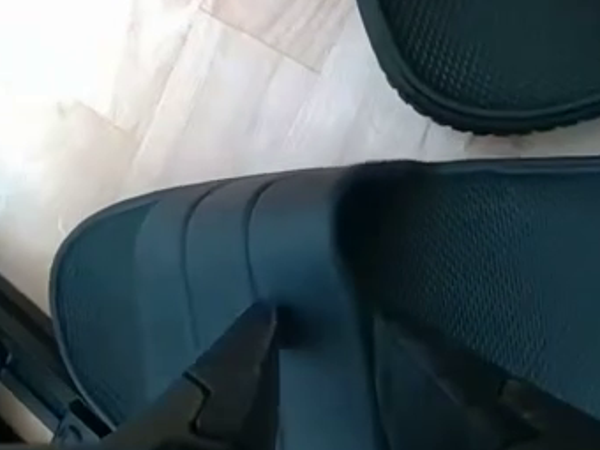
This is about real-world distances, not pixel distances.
Operator: Pixel [203, 306] from pixel [142, 80], distance?
Robot: about 10.1 cm
Operator: What's farther from the viewpoint: pixel [76, 175] or pixel [203, 306]?
Robot: pixel [76, 175]
Operator: Give me the depth of pixel [523, 200].
Robot: about 13.7 cm
Operator: What is the distance between pixel [383, 189] and pixel [76, 175], measured point to point?
Robot: about 12.9 cm
Operator: Can you estimate how far pixel [523, 200] is from pixel [457, 147]?
Robot: about 2.8 cm
Operator: For this image, determine the depth of pixel [0, 420].
Robot: about 21.0 cm
Operator: Is the distance from the camera to pixel [383, 189] smaller than the distance from the camera to pixel [457, 147]?
Robot: yes
Operator: Range to pixel [142, 80]?
Robot: about 19.4 cm
